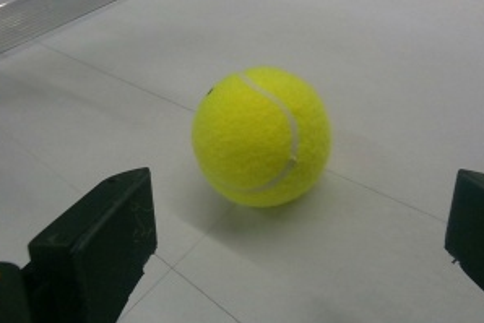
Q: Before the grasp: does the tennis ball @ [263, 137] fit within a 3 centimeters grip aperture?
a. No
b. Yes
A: a
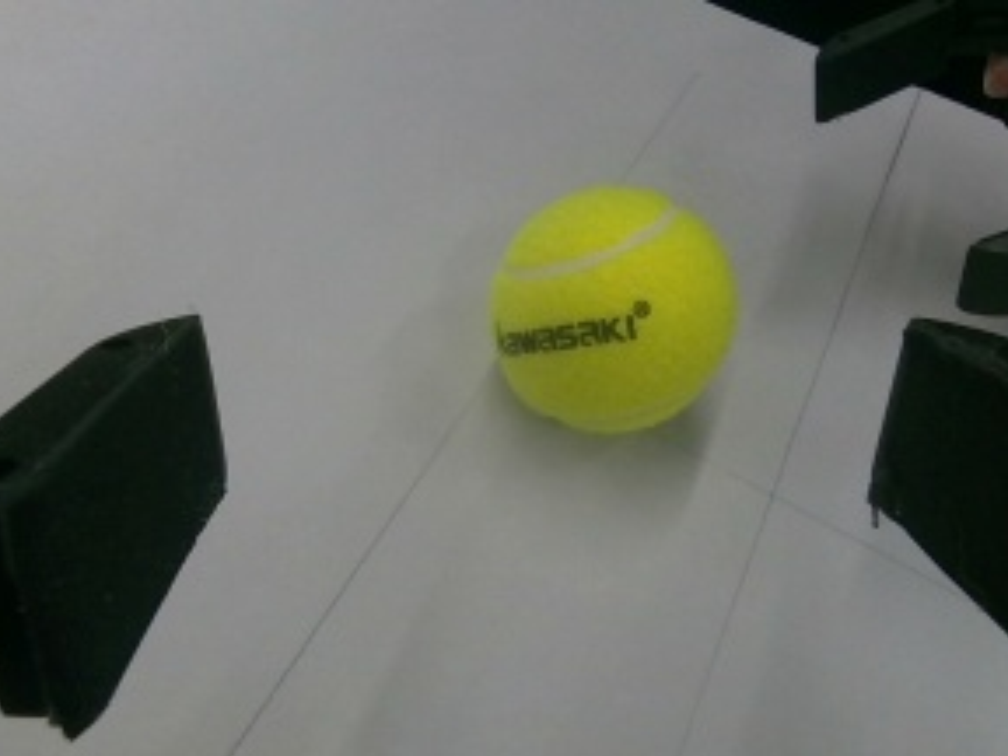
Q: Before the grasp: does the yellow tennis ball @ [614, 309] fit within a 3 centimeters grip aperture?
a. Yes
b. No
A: b
